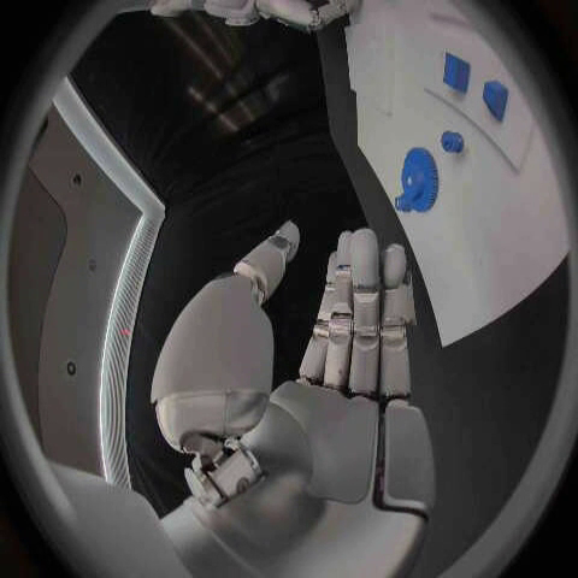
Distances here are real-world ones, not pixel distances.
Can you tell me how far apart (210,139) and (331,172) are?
91.0cm

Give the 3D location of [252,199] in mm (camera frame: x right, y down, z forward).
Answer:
(-248, -453, 951)

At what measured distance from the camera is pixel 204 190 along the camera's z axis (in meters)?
1.169

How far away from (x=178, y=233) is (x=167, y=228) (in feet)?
0.854

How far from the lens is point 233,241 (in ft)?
2.995

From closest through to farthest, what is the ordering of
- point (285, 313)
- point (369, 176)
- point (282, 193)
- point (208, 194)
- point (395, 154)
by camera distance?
point (395, 154), point (369, 176), point (285, 313), point (282, 193), point (208, 194)

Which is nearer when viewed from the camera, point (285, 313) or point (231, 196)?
point (285, 313)

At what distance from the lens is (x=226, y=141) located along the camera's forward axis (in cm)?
97.3

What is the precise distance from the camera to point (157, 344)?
3.159 feet

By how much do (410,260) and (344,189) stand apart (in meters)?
0.670

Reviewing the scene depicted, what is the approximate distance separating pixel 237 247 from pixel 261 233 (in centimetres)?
15.6

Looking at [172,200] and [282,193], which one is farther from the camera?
[172,200]

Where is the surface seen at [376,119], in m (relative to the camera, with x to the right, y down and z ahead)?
(0.139, -0.225, 0.194)

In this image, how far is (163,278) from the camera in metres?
1.096

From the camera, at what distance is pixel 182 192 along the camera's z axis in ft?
4.142

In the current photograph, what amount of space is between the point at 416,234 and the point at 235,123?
48.45 inches

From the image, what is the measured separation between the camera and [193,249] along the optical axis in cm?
103.0

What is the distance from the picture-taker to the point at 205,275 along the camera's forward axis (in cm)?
92.7

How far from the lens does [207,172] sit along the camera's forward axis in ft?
3.790

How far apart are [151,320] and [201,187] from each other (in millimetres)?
1003

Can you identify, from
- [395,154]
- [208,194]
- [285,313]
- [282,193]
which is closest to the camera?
[395,154]

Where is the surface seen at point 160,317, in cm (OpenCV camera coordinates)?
(-99.3, 16.5, 100.6)

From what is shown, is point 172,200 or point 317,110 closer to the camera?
point 317,110
